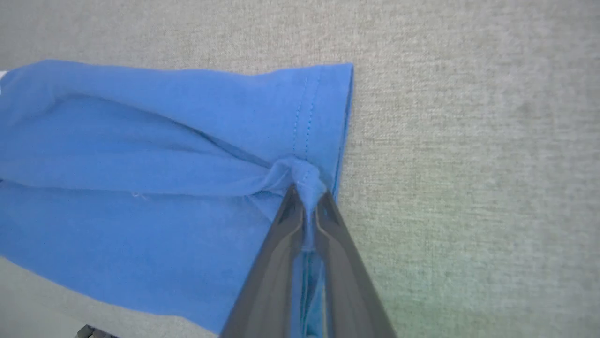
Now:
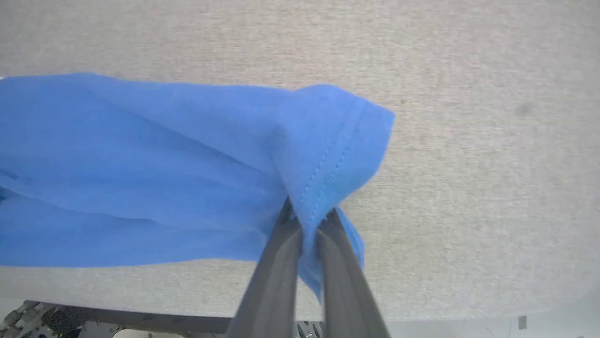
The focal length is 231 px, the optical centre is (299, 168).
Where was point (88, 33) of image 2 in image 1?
out of view
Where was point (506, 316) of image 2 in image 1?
out of view
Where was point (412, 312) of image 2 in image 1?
out of view
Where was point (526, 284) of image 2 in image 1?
out of view
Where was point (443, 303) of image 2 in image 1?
out of view
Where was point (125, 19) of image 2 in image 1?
out of view
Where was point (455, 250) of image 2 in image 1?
out of view
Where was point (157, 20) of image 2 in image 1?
out of view
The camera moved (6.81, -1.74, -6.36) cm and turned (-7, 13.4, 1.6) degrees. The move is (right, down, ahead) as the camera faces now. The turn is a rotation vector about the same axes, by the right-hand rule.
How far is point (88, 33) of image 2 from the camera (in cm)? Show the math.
Match in image 1: out of view, so can't triangulate
Estimated depth ≈ 15.9 cm
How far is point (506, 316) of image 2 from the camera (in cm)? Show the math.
Match in image 1: out of view, so can't triangulate
Estimated depth ≈ 16.2 cm
